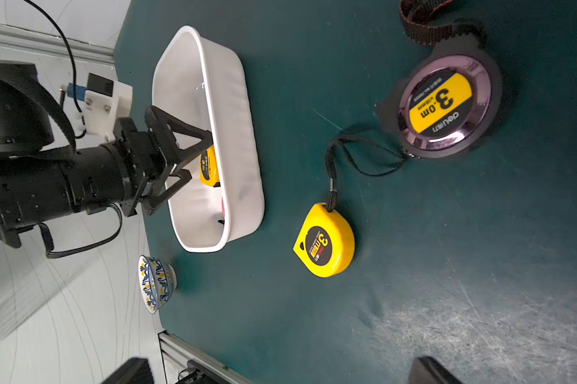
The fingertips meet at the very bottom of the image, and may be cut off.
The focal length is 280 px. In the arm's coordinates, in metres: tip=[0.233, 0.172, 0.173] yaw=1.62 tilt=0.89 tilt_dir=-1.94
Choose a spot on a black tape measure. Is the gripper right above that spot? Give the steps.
Black tape measure: pixel (439, 109)
Spot straight below the gripper: (447, 270)
Gap right in the picture ≈ 0.000 m
Gap up in the picture ≈ 0.100 m
Picture right, in the arm's axes = (cos(yaw), sin(yaw)) = (cos(1.62), sin(1.62)) = (-0.049, 0.999)
Picture up, in the arm's axes = (-sin(yaw), cos(yaw)) = (-0.999, -0.049)
Move = gap right · picture right + gap up · picture up = 0.000 · (-0.049, 0.999) + 0.100 · (-0.999, -0.049) = (-0.100, -0.005) m
Target = tip + move = (0.233, 0.172) + (-0.100, -0.005) = (0.133, 0.167) m
Length of the move = √((-0.100)² + (-0.005)²) = 0.100 m
Lined up (within 0.02 m)? 0.100 ≥ 0.02, so no
